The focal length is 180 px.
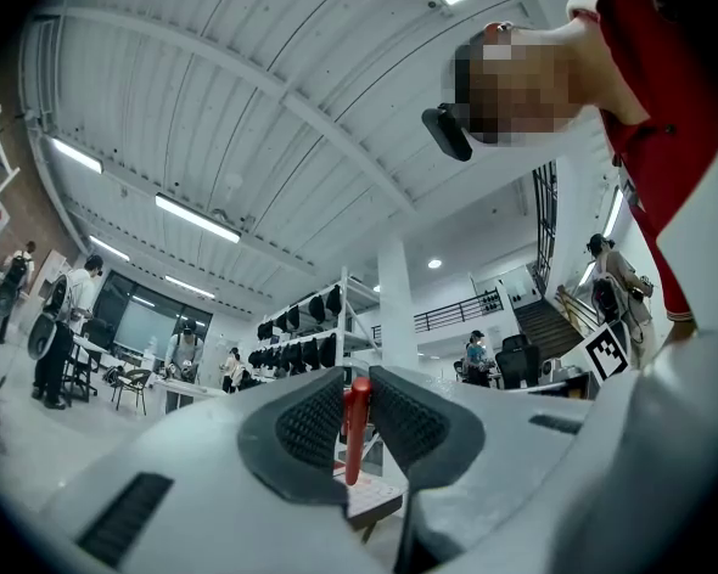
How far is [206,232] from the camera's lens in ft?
7.906

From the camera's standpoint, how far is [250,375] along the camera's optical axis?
2.519 m

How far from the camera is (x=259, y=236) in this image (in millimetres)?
2552

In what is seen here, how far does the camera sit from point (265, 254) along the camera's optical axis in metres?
2.585

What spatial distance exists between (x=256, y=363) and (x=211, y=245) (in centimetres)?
219.7

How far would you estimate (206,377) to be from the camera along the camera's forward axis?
3.688m

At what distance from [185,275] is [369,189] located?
14.057 ft

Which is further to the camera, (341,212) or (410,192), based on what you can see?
(341,212)

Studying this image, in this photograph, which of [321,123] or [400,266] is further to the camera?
[400,266]

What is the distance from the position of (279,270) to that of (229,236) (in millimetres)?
1431

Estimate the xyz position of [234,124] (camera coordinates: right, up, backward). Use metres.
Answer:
(-1.184, 1.546, -1.170)

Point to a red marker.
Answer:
[357, 428]

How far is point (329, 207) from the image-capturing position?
7.021 ft

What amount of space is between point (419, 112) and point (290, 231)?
213.6 cm

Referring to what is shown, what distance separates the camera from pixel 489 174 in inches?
60.31

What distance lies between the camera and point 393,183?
1733 millimetres

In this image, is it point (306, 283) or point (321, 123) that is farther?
point (306, 283)

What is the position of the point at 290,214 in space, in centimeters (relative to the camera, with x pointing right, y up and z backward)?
(-90.1, 95.0, -221.9)
